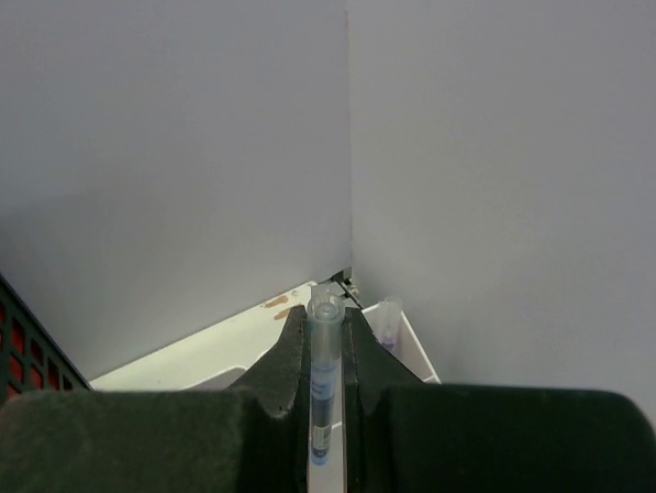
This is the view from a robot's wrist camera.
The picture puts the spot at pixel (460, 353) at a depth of 366 mm.
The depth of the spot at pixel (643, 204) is 191 mm.
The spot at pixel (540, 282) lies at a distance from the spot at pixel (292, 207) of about 228 mm.
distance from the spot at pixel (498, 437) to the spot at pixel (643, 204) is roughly 208 mm
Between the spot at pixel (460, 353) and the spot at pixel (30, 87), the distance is 361 mm.
